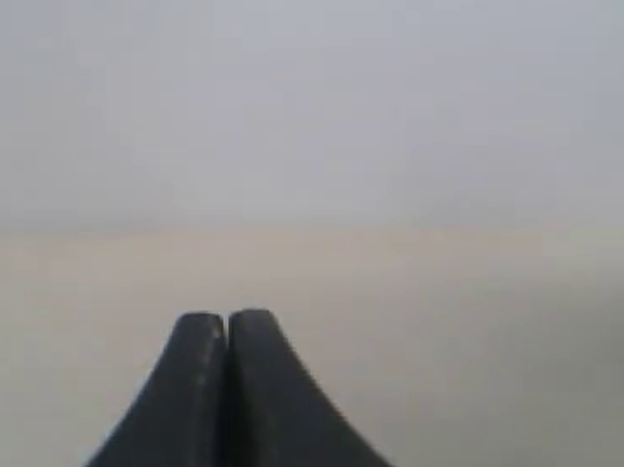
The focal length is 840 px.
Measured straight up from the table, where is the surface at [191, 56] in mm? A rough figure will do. 177 mm
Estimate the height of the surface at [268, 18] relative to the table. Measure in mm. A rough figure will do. 205 mm
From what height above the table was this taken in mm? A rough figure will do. 390 mm
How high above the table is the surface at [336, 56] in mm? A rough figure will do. 170 mm
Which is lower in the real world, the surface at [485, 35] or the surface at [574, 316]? the surface at [574, 316]
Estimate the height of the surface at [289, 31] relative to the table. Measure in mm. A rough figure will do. 194 mm
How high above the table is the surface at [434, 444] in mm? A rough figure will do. 0 mm
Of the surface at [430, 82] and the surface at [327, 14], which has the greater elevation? the surface at [327, 14]
